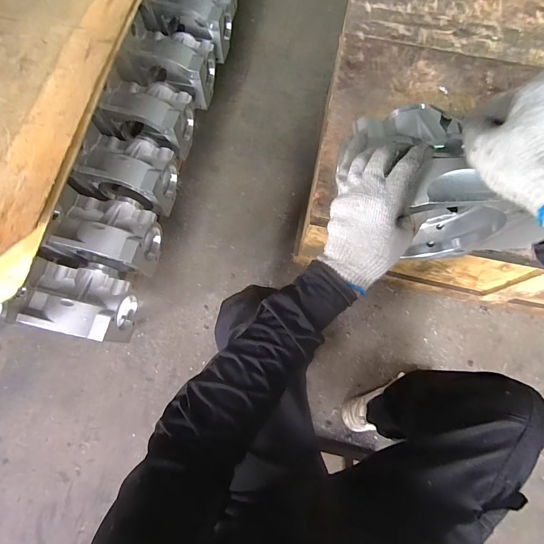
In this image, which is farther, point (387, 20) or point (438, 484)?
point (387, 20)

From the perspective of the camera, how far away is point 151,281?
1.005 m

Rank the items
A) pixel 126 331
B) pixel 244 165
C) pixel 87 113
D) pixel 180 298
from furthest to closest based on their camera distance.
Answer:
pixel 244 165
pixel 180 298
pixel 126 331
pixel 87 113

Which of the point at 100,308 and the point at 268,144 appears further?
the point at 268,144

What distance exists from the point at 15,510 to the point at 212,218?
0.894 m

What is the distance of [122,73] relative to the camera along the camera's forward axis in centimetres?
82.8

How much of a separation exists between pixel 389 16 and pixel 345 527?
2.776 feet

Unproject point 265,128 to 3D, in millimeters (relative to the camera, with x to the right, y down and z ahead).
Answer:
(-21, -477, 1144)

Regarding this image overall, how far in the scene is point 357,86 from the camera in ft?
1.924

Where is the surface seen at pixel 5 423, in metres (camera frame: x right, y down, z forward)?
(-0.705, 0.400, 0.907)

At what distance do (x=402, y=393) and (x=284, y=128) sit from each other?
88.8cm

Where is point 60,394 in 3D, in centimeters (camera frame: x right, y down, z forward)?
(-57.1, 33.1, 92.8)

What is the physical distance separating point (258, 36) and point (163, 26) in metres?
0.438

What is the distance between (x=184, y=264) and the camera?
103.1 centimetres

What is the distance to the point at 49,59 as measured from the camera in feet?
1.911

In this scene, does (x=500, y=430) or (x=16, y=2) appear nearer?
(x=500, y=430)

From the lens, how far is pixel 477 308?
100.1 centimetres

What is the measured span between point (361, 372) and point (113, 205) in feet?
2.466

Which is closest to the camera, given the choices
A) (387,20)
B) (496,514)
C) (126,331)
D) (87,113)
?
(496,514)

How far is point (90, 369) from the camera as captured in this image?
927mm

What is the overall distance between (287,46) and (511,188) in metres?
1.222

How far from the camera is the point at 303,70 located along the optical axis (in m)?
1.201

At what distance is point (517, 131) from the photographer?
0.246 meters
